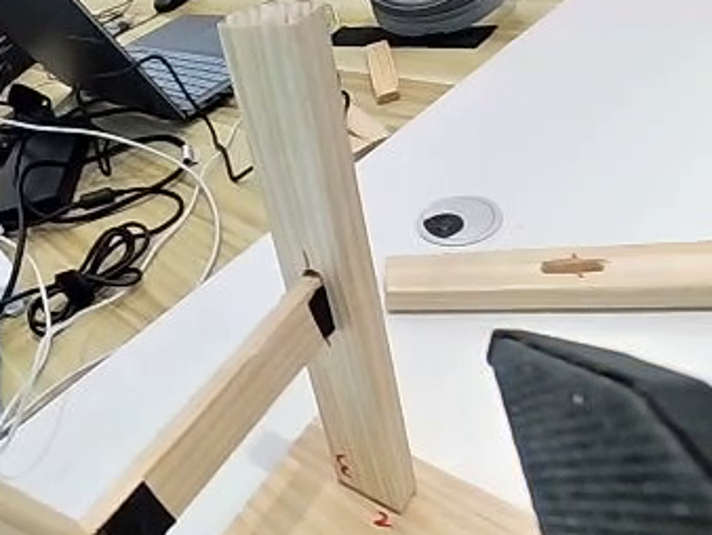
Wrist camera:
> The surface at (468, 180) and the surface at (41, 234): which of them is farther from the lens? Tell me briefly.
Probably the surface at (41, 234).
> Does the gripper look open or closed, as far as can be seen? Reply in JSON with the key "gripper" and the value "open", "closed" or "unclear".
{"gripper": "unclear"}
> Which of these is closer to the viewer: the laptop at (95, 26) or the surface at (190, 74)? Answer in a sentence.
That's the laptop at (95, 26).
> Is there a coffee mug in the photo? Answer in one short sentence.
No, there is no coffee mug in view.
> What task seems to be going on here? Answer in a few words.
Assembling a wooden frame
